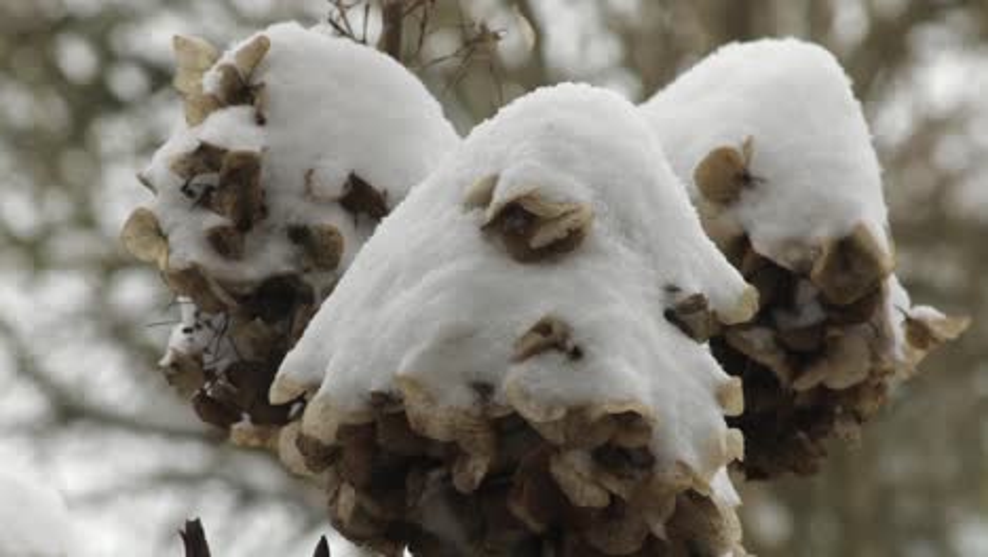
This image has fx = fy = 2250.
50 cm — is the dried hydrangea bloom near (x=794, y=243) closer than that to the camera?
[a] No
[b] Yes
[a] No
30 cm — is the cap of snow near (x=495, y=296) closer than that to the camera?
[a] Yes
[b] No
[b] No
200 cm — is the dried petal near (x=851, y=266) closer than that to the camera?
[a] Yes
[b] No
[a] Yes
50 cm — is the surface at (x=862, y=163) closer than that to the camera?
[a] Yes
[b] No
[b] No
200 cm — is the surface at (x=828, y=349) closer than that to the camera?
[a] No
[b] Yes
[b] Yes
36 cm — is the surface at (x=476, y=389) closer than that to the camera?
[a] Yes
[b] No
[b] No
